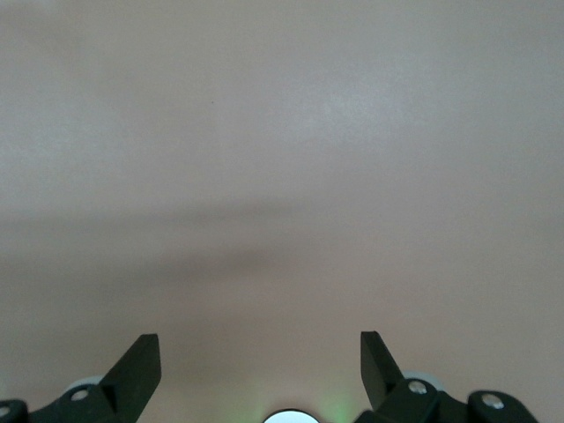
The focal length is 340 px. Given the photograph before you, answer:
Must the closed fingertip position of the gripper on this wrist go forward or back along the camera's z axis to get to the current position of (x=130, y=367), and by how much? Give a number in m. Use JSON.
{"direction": "back", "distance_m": 0.041}

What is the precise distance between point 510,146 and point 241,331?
617mm

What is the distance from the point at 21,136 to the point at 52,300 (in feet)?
1.09

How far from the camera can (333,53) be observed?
1.939 feet

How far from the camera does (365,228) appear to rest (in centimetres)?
64.3

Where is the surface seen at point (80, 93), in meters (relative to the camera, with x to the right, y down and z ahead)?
(-0.374, -0.219, 0.621)

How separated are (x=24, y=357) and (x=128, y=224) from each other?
1.263 feet

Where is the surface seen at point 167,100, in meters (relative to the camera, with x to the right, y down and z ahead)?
(-0.211, -0.205, 0.617)

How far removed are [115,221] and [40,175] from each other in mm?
167

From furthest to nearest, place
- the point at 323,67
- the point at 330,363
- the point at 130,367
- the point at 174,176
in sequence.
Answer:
1. the point at 330,363
2. the point at 174,176
3. the point at 323,67
4. the point at 130,367

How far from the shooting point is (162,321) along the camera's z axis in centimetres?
69.2

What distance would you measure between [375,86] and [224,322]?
0.53 metres

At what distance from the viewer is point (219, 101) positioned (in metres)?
0.61

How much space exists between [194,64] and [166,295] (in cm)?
44.3

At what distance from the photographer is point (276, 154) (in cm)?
62.6

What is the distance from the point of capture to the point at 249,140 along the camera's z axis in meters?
0.62

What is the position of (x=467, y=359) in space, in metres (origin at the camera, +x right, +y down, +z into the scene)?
(0.369, 0.294, 0.680)

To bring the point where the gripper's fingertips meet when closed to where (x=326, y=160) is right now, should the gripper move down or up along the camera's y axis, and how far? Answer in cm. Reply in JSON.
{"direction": "up", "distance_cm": 15.5}

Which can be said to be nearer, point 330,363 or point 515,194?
point 515,194

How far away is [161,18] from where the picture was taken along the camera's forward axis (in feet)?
1.94

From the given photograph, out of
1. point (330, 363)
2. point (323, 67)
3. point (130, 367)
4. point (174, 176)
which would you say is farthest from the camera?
point (330, 363)

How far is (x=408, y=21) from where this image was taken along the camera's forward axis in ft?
1.90

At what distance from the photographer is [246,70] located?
0.60m

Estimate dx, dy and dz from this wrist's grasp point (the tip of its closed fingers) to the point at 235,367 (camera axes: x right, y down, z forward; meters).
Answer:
(-0.089, 0.260, 0.540)

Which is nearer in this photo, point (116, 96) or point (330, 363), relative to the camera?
point (116, 96)

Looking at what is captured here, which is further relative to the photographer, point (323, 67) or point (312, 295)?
point (312, 295)

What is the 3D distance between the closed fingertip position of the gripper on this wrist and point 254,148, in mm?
497
